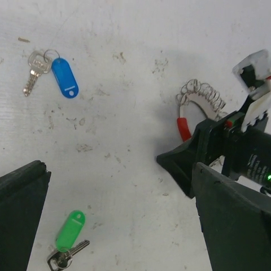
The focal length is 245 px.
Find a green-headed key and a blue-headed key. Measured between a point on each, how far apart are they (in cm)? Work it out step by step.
Green-headed key: at (71, 230), depth ~ 28.7 cm
Blue-headed key: at (65, 78), depth ~ 29.0 cm
Gap in the image plane ~ 18.1 cm
Depth gap = 29.0 - 28.7 = 0.3 cm
Straight-line distance = sqrt(gap in the image plane**2 + depth gap**2) = sqrt(18.1**2 + 0.3**2) = 18.1 cm
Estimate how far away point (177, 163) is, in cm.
31.6
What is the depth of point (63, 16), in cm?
29.5
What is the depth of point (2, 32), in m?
0.260
